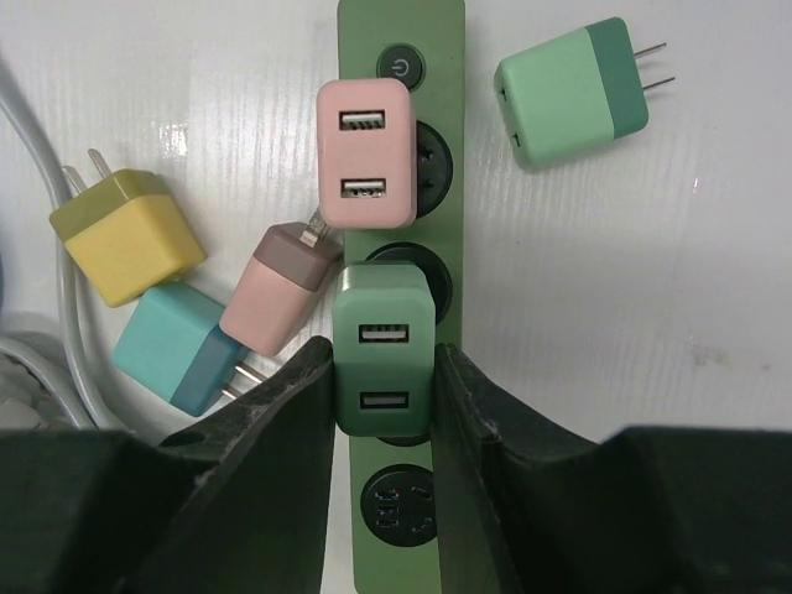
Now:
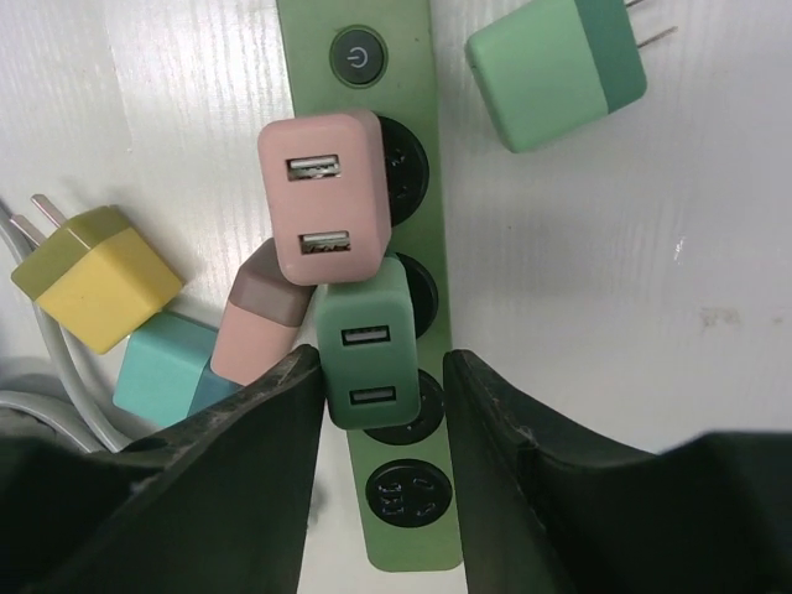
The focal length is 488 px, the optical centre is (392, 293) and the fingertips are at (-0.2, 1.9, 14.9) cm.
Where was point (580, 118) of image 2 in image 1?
[590, 138]
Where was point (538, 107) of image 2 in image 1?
[554, 123]
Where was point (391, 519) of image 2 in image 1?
[385, 534]
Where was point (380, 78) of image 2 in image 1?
[417, 88]
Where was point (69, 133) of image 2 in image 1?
[135, 106]
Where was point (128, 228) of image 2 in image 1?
[166, 194]
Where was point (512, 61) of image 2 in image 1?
[536, 82]
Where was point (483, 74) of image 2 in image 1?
[509, 92]
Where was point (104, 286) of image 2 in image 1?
[133, 237]
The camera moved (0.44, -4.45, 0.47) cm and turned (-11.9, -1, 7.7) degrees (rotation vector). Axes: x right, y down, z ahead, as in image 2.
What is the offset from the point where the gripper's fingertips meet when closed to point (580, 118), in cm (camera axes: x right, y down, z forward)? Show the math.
Match in image 1: (590, 138)
Lens distortion: small
Corrected for the turn = (590, 138) rotated by (11.9, 1, -7.7) degrees = (588, -15)
Shift in y = -15 - 118 = -133 px
Pixels from centre = -15 - 293 = -308 px
Depth = (focal length × move down - pixels from centre × move ahead) / shift = (488 × (-4.45) - (-308) × 0.47) / (-133) = (-2171.6 - (-144.76)) / (-133) = -2026.84 / (-133) = 15.2 cm
Right of the camera = (x - centre x) × depth / focal length = (580 - 392) × 15.2 / 488 = 5.9 cm
Down from the camera = (y - centre y) × depth / focal length = (118 - 293) × 15.2 / 488 = -5.5 cm
From the fingertips = (right, down, depth) - fingertips = (5.9, -5.5, 15.2) - (-0.2, 1.9, 14.9) = (6.1, -7.4, 0.3) cm
Between the fingers? no
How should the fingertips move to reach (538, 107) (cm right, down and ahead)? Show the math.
Match in image 1: (554, 123)
Lens distortion: small
Corrected for the turn = (554, 123) rotated by (11.9, 1, -7.7) degrees = (547, -27)
Shift in y = -27 - 107 = -134 px
Pixels from centre = -27 - 293 = -320 px
Depth = (focal length × move down - pixels from centre × move ahead) / shift = (488 × (-4.45) - (-320) × 0.47) / (-134) = (-2171.6 - (-150.4)) / (-134) = -2021.2 / (-134) = 15.1 cm
Right of the camera = (x - centre x) × depth / focal length = (538 - 392) × 15.1 / 488 = 4.5 cm
Down from the camera = (y - centre y) × depth / focal length = (107 - 293) × 15.1 / 488 = -5.8 cm
From the fingertips = (right, down, depth) - fingertips = (4.5, -5.8, 15.1) - (-0.2, 1.9, 14.9) = (4.7, -7.7, 0.2) cm
Between the fingers? no
